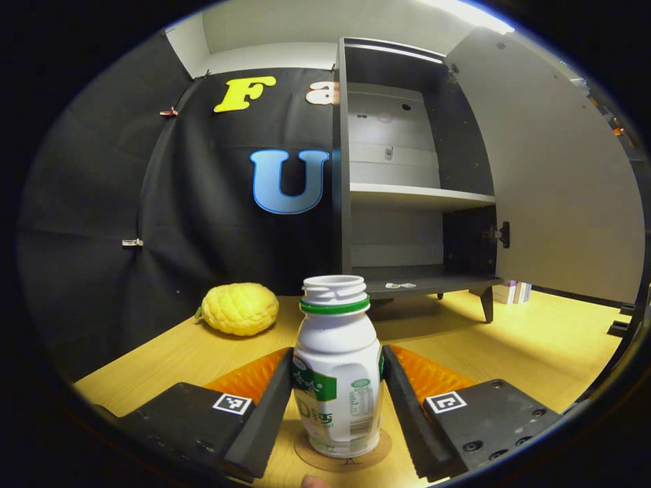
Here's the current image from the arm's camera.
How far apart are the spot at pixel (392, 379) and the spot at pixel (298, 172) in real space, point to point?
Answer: About 0.827 m apart.
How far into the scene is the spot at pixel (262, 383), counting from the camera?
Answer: Close to 0.087 m.
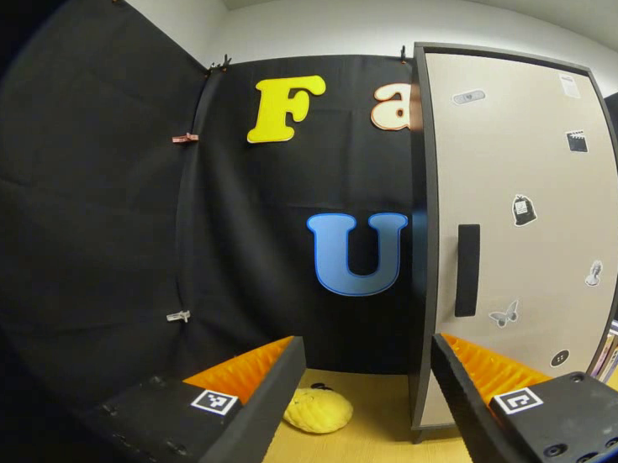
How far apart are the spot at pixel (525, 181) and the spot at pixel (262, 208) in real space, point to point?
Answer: About 0.783 m apart.
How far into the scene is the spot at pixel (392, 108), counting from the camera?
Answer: Close to 0.845 m.
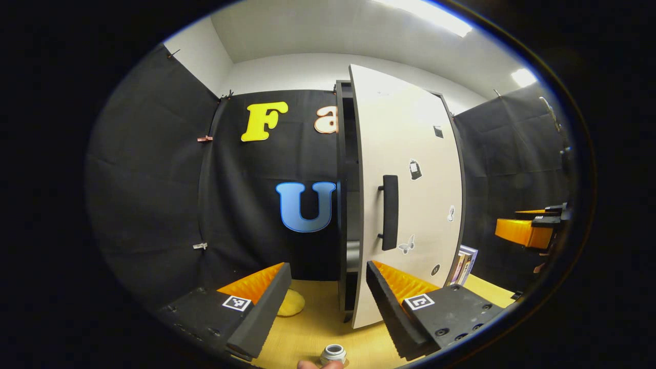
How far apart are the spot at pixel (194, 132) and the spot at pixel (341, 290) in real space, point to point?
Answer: About 1.142 m apart.
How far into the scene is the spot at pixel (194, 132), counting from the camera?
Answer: Close to 0.692 m.
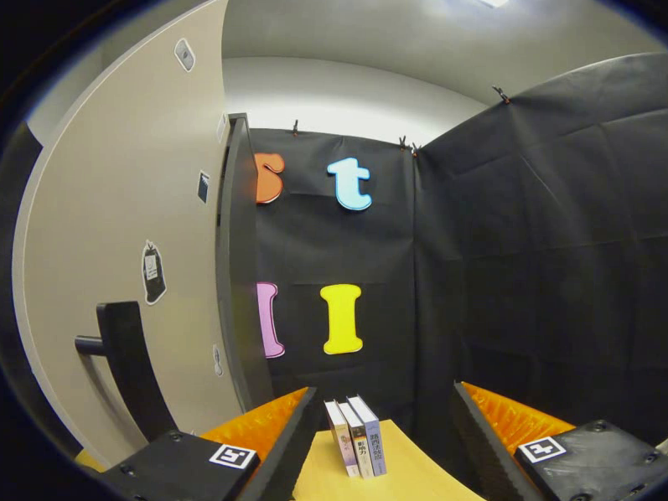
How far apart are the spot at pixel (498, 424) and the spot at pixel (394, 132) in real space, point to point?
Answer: About 1.591 m apart.
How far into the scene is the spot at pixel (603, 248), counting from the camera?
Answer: Close to 0.390 m.
